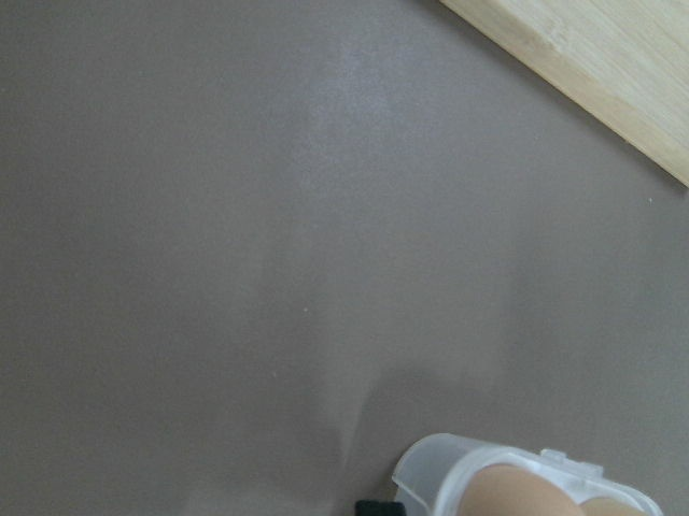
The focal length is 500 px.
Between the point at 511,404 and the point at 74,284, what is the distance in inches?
6.94

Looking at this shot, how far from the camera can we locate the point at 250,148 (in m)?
0.17

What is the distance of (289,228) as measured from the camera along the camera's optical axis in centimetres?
17.7

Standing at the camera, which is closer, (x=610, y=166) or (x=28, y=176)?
(x=28, y=176)

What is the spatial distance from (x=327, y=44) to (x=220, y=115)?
0.06 meters

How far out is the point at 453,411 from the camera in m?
0.20

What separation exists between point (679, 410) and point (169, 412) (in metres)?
0.27

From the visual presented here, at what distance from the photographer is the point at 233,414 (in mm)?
161

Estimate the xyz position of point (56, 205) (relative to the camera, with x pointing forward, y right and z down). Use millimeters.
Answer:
(144, -83, -16)

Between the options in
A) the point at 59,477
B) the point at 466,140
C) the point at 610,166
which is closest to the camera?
the point at 59,477

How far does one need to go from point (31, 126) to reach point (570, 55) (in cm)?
22.4

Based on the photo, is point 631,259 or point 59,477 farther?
point 631,259

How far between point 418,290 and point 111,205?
0.12 metres

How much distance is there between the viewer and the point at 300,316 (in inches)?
6.91

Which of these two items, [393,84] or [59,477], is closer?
[59,477]

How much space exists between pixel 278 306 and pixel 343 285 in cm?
2.7

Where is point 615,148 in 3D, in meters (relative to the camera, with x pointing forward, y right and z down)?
(0.272, 0.147, -0.061)

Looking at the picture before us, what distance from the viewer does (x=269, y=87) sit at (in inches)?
7.06

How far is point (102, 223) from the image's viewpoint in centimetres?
14.9

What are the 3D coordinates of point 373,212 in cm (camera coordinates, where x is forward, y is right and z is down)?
(19.4, 1.1, -1.9)

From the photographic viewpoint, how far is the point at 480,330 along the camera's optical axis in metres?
0.21

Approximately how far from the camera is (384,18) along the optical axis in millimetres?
207

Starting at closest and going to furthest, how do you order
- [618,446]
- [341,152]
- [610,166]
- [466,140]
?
[341,152] < [466,140] < [618,446] < [610,166]
